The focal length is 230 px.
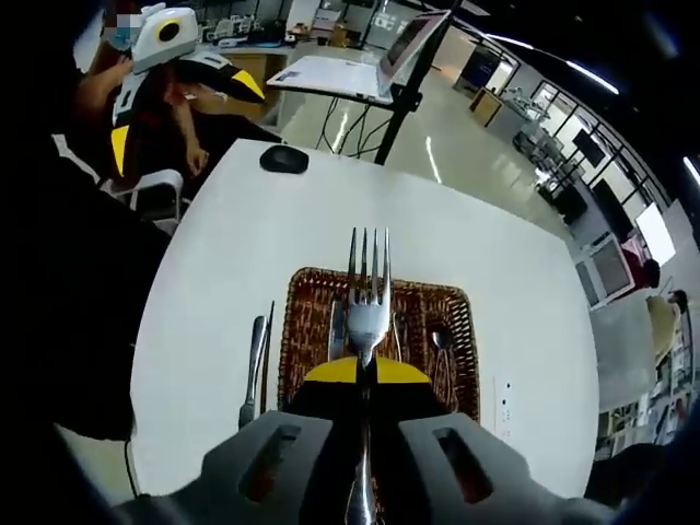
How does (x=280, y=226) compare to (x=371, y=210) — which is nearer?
(x=280, y=226)

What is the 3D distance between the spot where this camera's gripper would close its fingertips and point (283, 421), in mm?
81

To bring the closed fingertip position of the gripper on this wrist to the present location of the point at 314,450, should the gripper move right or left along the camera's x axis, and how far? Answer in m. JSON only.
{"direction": "left", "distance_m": 0.024}

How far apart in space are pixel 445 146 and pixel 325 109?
163.0cm

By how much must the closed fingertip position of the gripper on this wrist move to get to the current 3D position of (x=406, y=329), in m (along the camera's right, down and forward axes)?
(0.052, 0.053, 0.189)

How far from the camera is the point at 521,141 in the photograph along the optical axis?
152.49 inches

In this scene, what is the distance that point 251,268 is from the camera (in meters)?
0.30

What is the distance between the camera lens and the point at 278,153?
0.40 m

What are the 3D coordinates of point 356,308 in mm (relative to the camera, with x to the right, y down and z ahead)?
(-4, 34, 140)

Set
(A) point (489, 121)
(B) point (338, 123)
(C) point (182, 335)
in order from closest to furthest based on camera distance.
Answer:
(C) point (182, 335)
(B) point (338, 123)
(A) point (489, 121)

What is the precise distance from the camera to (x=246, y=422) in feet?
0.65

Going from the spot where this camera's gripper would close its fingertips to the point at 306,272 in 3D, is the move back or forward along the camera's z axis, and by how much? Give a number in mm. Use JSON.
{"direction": "forward", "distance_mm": 148}

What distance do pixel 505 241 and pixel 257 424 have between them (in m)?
0.63

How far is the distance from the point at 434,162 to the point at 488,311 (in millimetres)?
2353

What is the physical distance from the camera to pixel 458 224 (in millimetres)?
489

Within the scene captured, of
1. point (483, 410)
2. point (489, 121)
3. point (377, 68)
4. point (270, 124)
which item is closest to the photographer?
point (483, 410)

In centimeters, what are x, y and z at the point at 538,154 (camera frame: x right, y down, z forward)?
(414.8, -235.2, 387.8)

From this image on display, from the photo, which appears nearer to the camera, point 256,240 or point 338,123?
point 256,240

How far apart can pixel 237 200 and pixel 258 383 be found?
297 mm

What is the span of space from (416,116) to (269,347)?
12.113 feet

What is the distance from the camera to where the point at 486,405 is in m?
0.28

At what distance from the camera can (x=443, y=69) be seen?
181.46 inches

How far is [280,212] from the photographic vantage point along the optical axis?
37.0 cm

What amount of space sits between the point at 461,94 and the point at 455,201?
6857mm

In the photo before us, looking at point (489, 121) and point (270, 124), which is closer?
point (270, 124)

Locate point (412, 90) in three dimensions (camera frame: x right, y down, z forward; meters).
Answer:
(0.136, -0.444, 0.499)

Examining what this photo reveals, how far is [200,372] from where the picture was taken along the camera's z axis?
210 mm
